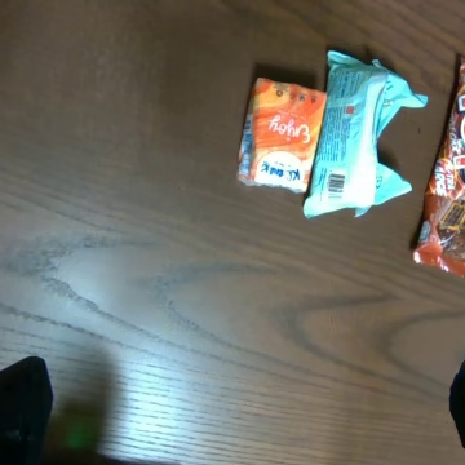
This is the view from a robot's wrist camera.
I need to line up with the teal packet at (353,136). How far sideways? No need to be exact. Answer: right: 8 centimeters
